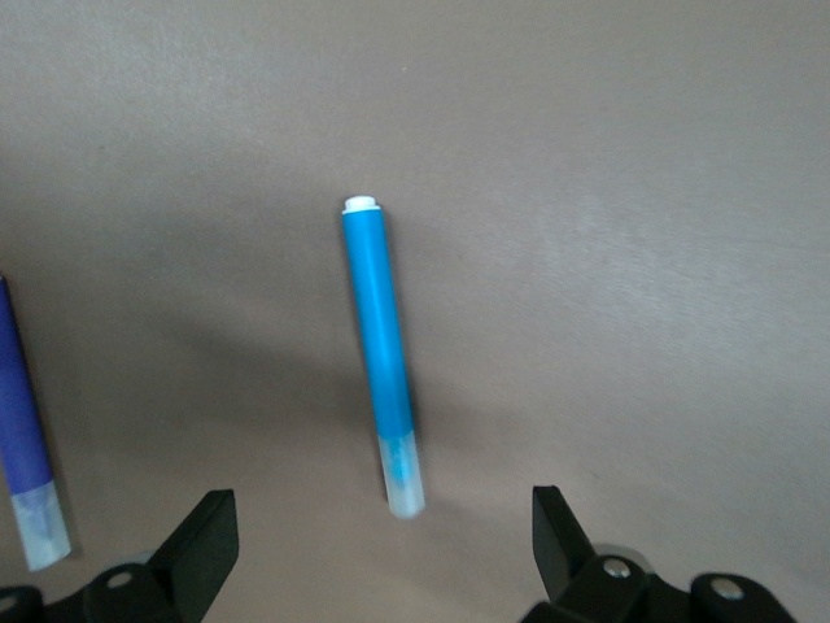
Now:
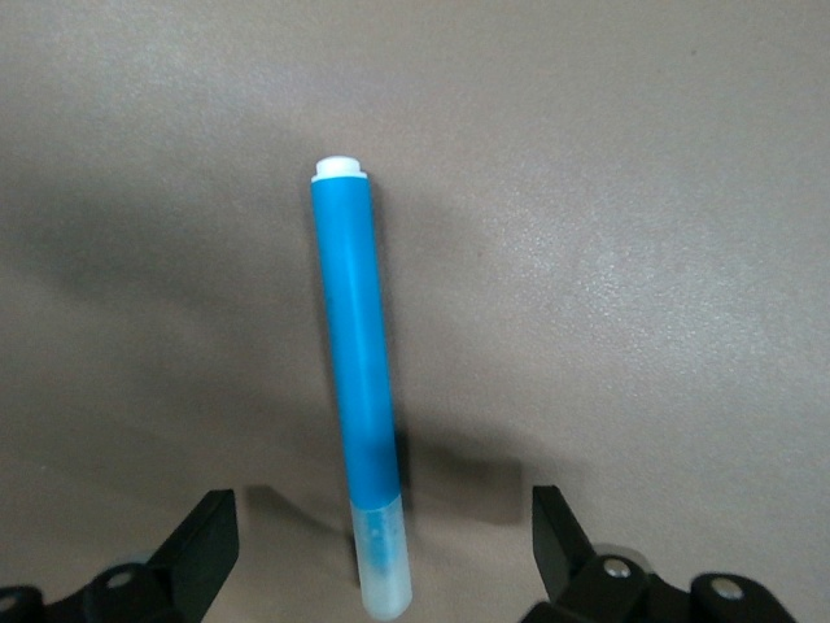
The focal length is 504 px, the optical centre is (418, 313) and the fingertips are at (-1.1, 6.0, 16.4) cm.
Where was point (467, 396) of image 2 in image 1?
[459, 360]
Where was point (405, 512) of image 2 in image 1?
[417, 443]
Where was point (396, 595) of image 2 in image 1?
[412, 501]
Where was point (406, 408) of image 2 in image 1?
[414, 369]
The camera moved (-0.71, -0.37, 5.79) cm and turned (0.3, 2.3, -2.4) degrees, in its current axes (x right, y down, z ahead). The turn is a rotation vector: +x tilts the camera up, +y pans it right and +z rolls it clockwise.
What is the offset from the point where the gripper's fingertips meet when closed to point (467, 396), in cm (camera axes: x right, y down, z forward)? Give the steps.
Match in image 1: (459, 360)
Lens distortion: small
With the camera's turn undone = (459, 360) rotated by (-0.3, -2.3, 2.4) degrees = (437, 364)
Parallax in y = 364 − 396 = -32 px
Pixels from centre = 364 − 313 = 51 px
Depth = (focal length × move down − pixels from centre × move ahead) ÷ parallax = (504 × (-0.37) − 51 × 5.79) ÷ (-32) = (-186.48 − 295.29) ÷ (-32) = -481.77 ÷ (-32) = 15.1 cm
Right of the camera = (x − centre x) × depth ÷ focal length = (467 − 418) × 15.1 ÷ 504 = 1.5 cm
Down from the camera = (y − centre y) × depth ÷ focal length = (396 − 313) × 15.1 ÷ 504 = 2.5 cm
From the fingertips = (right, down, depth) − fingertips = (1.5, 2.5, 15.1) − (-1.1, 6.0, 16.4) = (2.6, -3.5, -1.3) cm
If I closed now, would that point be between the fingertips? no
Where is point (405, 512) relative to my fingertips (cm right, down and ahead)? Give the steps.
Match in image 1: (417, 443)
Lens distortion: small
With the camera's turn undone = (417, 443) rotated by (-0.3, -2.3, 2.4) degrees = (391, 445)
Parallax in y = 445 − 512 = -67 px
Pixels from centre = 445 − 313 = 132 px
Depth = (focal length × move down − pixels from centre × move ahead) ÷ parallax = (504 × (-0.37) − 132 × 5.79) ÷ (-67) = (-186.48 − 764.28) ÷ (-67) = -950.76 ÷ (-67) = 14.2 cm
Right of the camera = (x − centre x) × depth ÷ focal length = (405 − 418) × 14.2 ÷ 504 = -0.4 cm
Down from the camera = (y − centre y) × depth ÷ focal length = (512 − 313) × 14.2 ÷ 504 = 5.6 cm
From the fingertips = (right, down, depth) − fingertips = (-0.4, 5.6, 14.2) − (-1.1, 6.0, 16.4) = (0.7, -0.4, -2.2) cm
If I closed now, would that point be between the fingertips? yes
